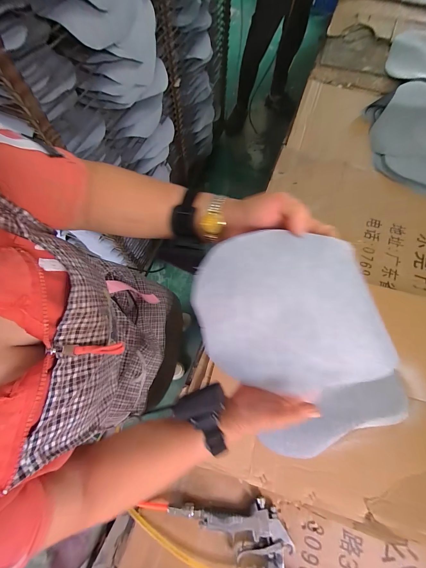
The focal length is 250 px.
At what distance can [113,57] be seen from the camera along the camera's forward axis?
62.8 cm

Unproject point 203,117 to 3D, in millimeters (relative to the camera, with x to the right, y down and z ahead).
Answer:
(-49, -888, 1325)

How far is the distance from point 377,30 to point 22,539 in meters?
1.616

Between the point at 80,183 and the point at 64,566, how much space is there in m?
1.347

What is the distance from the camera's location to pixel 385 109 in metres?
0.831

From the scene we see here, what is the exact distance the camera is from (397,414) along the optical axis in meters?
0.528

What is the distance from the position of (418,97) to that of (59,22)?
104.3 cm

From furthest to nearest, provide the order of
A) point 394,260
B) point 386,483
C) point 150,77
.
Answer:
point 150,77 > point 394,260 > point 386,483

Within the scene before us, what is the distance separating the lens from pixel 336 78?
36.11 inches

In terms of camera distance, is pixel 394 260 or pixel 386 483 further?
pixel 394 260

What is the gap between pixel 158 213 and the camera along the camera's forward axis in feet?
1.035

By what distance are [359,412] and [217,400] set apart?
0.385 meters

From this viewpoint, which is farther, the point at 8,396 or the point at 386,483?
the point at 386,483

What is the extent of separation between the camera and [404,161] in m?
0.773

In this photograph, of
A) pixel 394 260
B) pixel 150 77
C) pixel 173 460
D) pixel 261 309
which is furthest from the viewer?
pixel 150 77

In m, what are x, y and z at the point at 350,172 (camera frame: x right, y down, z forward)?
(0.426, -0.345, 0.771)

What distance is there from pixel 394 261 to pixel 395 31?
0.940 metres

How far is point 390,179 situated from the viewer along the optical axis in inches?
30.58

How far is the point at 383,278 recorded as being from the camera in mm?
655

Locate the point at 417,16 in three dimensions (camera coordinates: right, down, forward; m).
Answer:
(0.780, -1.018, 0.947)

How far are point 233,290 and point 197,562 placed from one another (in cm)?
52.4

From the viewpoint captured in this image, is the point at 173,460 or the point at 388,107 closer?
the point at 173,460

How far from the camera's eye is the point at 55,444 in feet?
0.772
